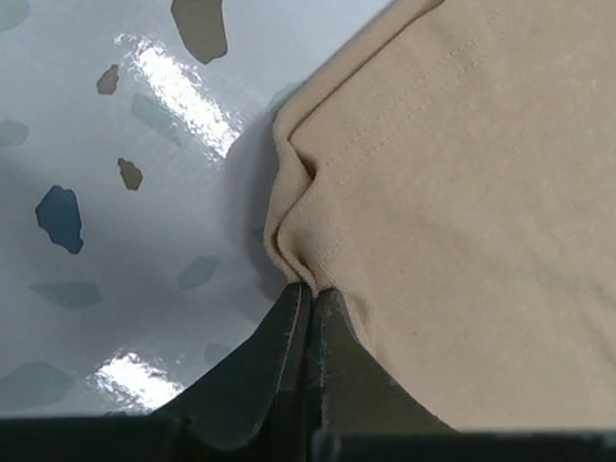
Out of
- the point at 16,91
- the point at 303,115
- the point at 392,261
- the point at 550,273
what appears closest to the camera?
the point at 16,91

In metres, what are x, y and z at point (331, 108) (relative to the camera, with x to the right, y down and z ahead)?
(0.006, -0.033, 0.160)

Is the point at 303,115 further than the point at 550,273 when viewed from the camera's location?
No

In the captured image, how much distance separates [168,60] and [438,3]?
8.0cm

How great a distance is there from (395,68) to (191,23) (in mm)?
59

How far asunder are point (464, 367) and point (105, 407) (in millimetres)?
122

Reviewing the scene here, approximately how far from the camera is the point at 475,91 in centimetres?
18.3

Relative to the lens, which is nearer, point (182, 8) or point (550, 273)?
point (182, 8)

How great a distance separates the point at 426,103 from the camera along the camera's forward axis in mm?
175

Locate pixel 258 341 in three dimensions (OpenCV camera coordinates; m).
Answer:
(-0.008, 0.019, 0.107)

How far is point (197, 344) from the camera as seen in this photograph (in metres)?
0.160

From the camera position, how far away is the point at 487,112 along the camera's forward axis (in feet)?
0.615

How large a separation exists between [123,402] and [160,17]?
0.094 m

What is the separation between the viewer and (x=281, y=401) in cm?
8.2

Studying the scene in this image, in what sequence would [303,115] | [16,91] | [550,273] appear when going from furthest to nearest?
1. [550,273]
2. [303,115]
3. [16,91]

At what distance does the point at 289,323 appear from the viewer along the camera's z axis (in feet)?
0.380

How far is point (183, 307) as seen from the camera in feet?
0.510

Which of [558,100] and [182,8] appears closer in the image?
[182,8]

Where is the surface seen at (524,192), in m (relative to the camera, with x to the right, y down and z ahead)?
(0.076, -0.013, 0.204)

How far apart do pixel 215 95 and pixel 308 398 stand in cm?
8.5

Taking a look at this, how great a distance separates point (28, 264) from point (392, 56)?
10.6cm

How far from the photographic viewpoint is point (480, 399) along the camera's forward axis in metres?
0.221

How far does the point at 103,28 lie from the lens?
0.131 meters
